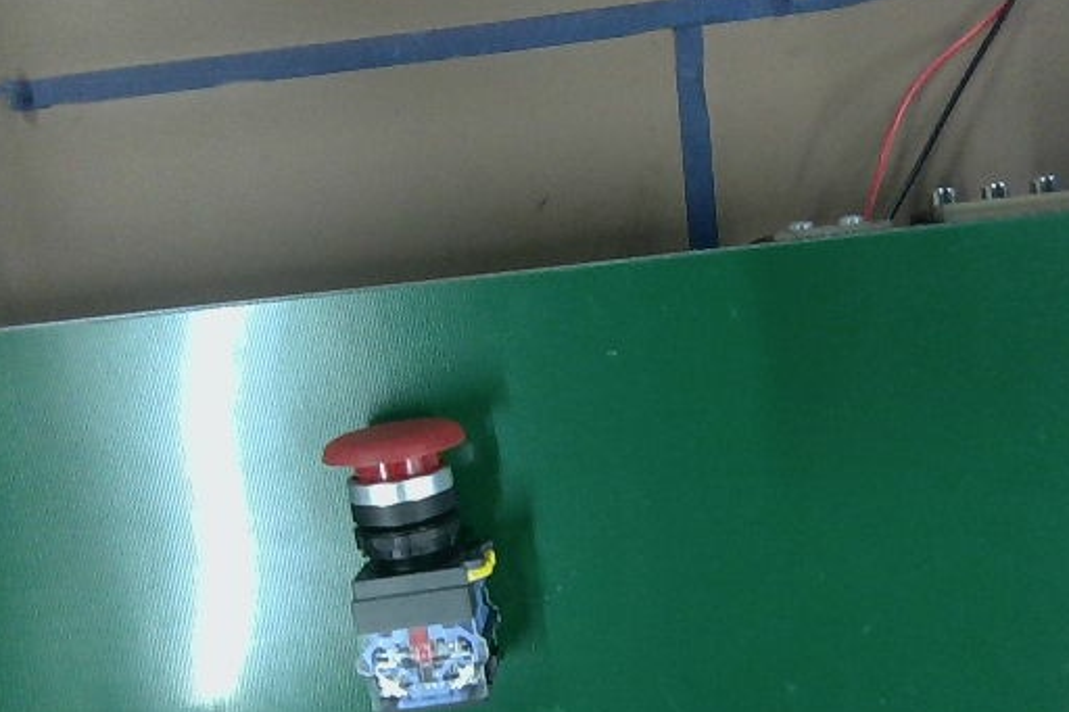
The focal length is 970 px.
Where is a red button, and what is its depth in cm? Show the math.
Position in the image: (387, 452)
Opposite edges: (324, 460), (461, 443)
Size in the image = sqrt((461 - 324)**2 + (460 - 443)**2) = 138 px
Real size ~ 3.7 cm
Depth = focal length * real size / size in the image = 970 * 3.7 / 138 = 26.0 cm
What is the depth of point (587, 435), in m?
0.285
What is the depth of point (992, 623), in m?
0.289
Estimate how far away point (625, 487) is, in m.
0.287
